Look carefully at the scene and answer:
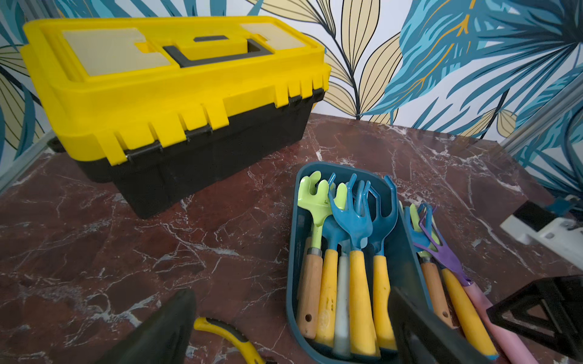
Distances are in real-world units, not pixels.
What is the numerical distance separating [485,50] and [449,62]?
76 millimetres

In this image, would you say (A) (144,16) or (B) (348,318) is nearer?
(B) (348,318)

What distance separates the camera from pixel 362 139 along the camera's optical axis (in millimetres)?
522

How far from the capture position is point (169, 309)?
0.078 m

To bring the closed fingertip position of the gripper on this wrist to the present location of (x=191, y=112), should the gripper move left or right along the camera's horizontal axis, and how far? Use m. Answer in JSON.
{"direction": "left", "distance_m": 0.104}

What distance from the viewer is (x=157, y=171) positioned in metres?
0.245

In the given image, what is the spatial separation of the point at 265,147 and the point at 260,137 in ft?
0.114

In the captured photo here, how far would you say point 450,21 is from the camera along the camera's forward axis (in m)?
0.431

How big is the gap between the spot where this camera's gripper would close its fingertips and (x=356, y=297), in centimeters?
17.5

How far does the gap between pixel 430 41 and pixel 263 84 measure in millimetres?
432

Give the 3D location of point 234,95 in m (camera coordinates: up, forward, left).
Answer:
(0.094, 0.240, 0.067)

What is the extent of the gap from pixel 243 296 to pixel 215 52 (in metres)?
0.295

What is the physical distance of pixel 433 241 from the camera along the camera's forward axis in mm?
325

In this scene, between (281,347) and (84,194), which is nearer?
(281,347)

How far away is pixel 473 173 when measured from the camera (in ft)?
1.738

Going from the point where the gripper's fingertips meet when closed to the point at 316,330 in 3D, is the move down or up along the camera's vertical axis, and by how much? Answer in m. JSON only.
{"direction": "down", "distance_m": 0.099}

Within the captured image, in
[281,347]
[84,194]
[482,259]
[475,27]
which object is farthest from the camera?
[475,27]

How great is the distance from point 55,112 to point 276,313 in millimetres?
285

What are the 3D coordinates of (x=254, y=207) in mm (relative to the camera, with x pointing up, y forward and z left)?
(-40, 336, 60)

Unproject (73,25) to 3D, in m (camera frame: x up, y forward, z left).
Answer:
(0.155, 0.216, 0.231)

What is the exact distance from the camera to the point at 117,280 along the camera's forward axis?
0.239 metres

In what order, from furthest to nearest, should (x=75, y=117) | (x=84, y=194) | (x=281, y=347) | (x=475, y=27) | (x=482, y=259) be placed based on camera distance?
(x=475, y=27), (x=482, y=259), (x=84, y=194), (x=281, y=347), (x=75, y=117)

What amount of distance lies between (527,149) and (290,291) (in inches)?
34.73

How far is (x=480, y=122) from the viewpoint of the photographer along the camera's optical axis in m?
0.615

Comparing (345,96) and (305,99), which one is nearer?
(305,99)

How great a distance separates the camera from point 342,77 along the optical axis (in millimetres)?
497

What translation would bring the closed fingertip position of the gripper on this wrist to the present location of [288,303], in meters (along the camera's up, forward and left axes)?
(-0.062, 0.105, 0.003)
